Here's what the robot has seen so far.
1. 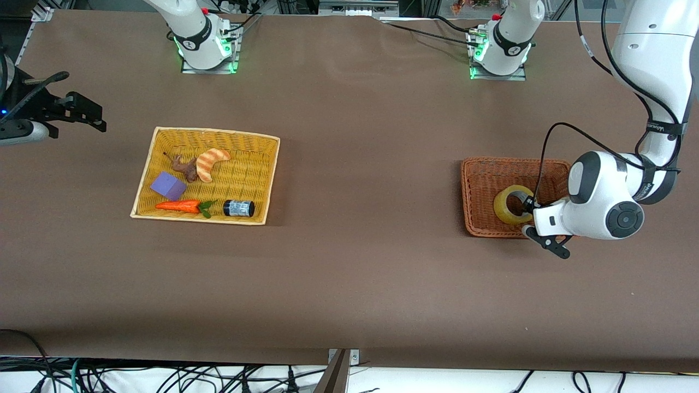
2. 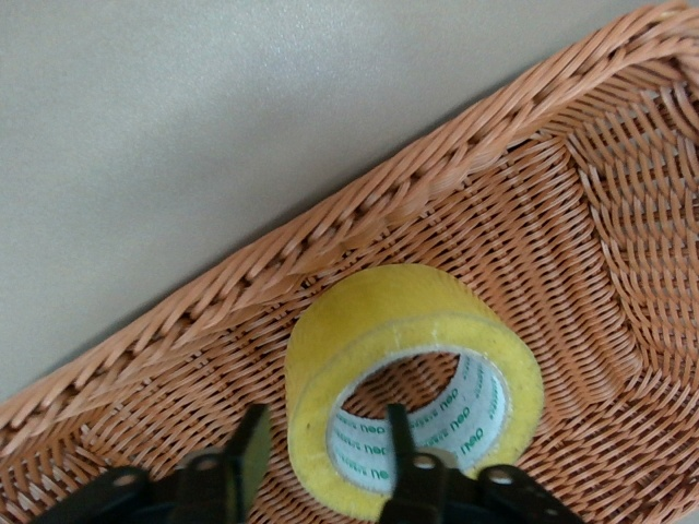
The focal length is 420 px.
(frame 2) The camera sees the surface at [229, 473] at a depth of 11.5 centimeters.
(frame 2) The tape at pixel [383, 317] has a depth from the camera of 15.3 centimeters.
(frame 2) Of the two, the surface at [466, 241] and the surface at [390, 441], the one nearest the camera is the surface at [390, 441].
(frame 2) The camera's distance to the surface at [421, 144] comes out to 13.2 centimeters.
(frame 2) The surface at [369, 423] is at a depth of 22.2 centimeters.
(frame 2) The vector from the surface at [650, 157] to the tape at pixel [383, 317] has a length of 12.9 centimeters.
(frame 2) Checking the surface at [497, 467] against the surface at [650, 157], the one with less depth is the surface at [497, 467].
